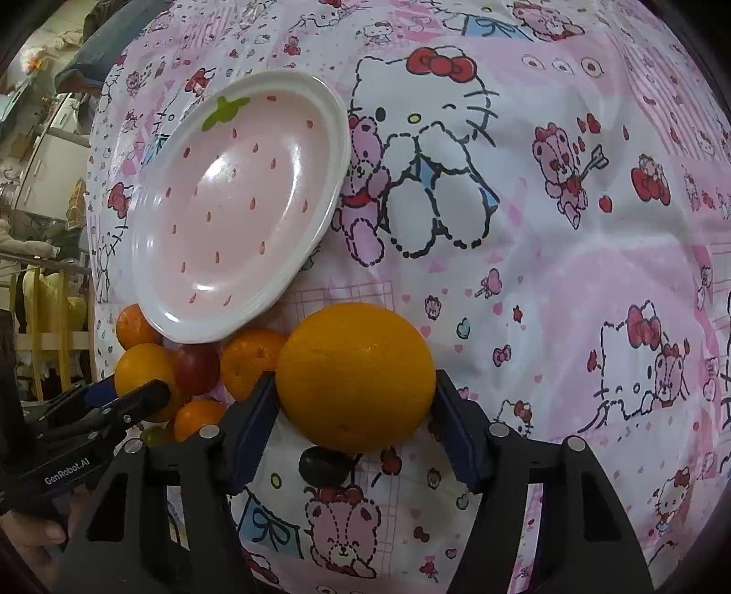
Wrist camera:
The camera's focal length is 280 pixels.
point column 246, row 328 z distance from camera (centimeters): 13.9
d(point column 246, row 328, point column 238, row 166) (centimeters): 12.4
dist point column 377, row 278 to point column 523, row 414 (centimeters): 8.9
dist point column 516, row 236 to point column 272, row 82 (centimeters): 18.9
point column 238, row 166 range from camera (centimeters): 17.7
